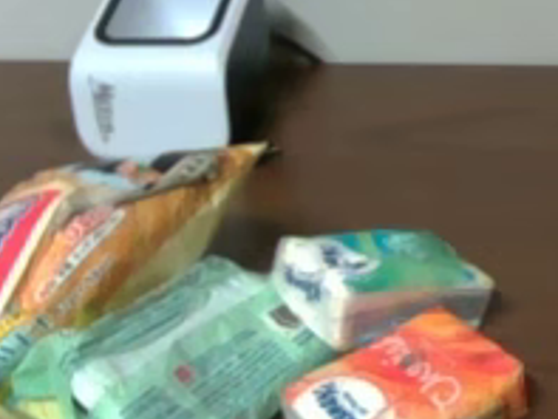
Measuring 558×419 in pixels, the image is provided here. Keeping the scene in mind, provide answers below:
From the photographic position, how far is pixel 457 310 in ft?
1.16

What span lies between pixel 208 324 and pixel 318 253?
4.7cm

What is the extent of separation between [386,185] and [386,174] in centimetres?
1.4

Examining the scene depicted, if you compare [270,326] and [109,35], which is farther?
[109,35]

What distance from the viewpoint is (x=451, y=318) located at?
33.2cm

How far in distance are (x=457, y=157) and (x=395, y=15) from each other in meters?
0.15

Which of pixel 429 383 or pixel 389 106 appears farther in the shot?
pixel 389 106

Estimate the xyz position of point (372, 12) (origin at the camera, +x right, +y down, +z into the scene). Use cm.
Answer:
(6.3, -13.0, 61.1)

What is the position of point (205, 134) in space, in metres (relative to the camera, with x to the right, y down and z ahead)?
(-0.037, -0.041, 0.520)

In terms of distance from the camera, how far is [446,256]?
362mm

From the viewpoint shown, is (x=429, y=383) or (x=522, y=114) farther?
(x=522, y=114)

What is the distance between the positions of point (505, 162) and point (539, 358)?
0.522 ft

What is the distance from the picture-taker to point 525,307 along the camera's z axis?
1.235 ft

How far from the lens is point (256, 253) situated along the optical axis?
1.461 feet

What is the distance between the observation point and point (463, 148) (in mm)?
504

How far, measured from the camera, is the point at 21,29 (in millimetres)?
700

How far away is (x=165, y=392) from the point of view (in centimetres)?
31.8

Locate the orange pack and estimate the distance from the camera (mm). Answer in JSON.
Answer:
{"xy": [409, 409], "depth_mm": 297}
